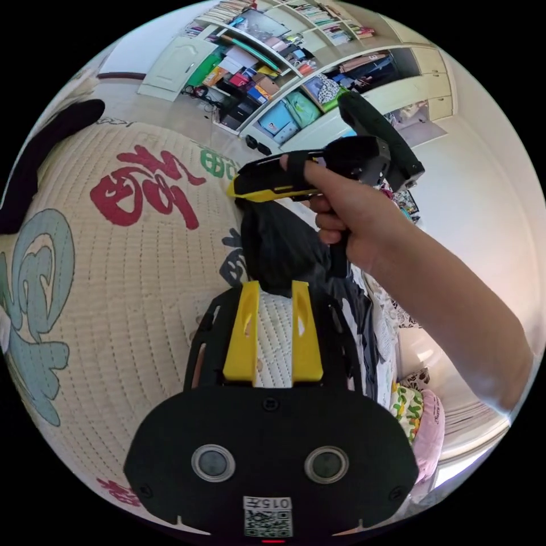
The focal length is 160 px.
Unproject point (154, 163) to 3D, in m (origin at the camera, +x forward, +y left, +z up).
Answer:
(0.110, 0.124, 0.118)

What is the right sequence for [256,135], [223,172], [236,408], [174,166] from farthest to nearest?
[256,135] → [223,172] → [174,166] → [236,408]

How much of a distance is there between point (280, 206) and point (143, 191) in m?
0.211

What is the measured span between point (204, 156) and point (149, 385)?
0.255 metres

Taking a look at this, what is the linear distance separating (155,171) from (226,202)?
0.297 ft

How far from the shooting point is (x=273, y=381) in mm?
134

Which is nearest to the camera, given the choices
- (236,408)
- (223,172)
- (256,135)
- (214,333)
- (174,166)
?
(236,408)

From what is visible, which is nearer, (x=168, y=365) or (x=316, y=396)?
(x=316, y=396)

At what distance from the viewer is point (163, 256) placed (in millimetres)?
104

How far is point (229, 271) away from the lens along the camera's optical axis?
0.146 meters

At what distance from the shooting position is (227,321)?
0.084 m

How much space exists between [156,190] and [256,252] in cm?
12.3

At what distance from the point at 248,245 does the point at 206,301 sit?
0.080 meters

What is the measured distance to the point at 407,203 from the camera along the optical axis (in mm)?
1181

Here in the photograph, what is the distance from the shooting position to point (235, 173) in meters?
0.210

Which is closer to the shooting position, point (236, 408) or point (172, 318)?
point (236, 408)

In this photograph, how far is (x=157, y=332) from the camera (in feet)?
0.276

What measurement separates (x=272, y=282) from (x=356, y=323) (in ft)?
1.004

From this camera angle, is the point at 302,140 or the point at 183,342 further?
the point at 302,140

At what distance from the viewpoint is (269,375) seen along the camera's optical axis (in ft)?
0.438

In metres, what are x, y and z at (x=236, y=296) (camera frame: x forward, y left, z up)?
(0.103, 0.025, -0.012)

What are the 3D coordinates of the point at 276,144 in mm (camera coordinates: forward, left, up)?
(1349, -15, 1422)

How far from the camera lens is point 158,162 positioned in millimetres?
113
